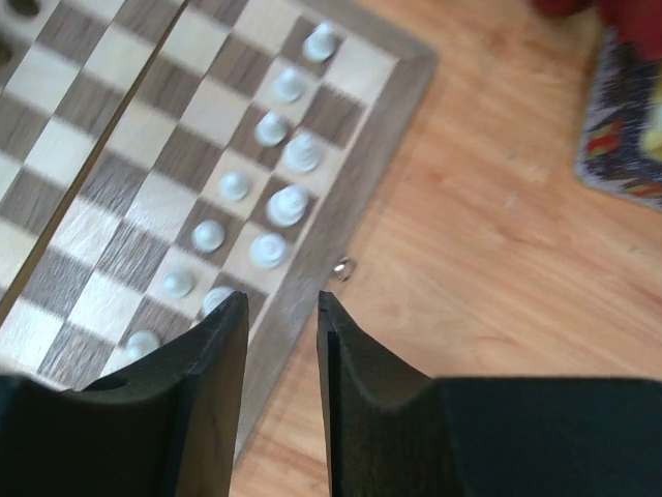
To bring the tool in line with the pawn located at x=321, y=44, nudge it right.
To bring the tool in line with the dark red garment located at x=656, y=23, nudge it right.
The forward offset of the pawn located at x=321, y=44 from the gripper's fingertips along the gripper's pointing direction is 17 cm.
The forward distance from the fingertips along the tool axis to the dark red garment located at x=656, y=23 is 15 cm.
